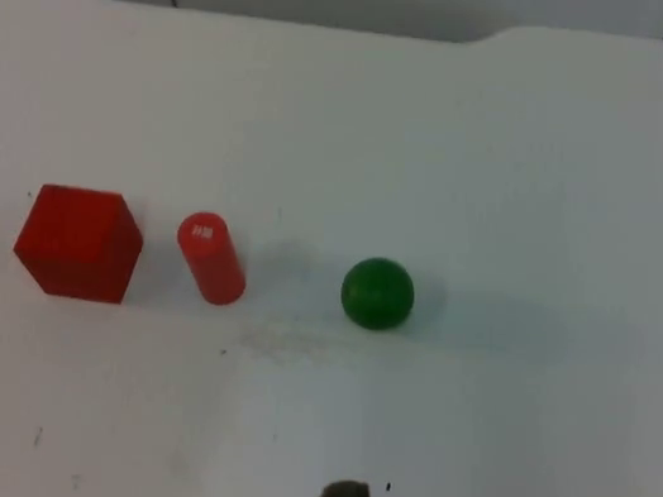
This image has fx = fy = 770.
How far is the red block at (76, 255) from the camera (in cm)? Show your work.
True size ≈ 6.7 cm
Edge pixels: (70, 296), (87, 189)
Size in the image = √((87 - 70)² + (296 - 189)²) = 108 px
Depth = focal length × true size / size in the image = 770 × 6.7 / 108 = 47.8 cm
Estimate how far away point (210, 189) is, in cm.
53.4
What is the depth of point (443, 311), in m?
0.489
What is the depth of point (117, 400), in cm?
45.8
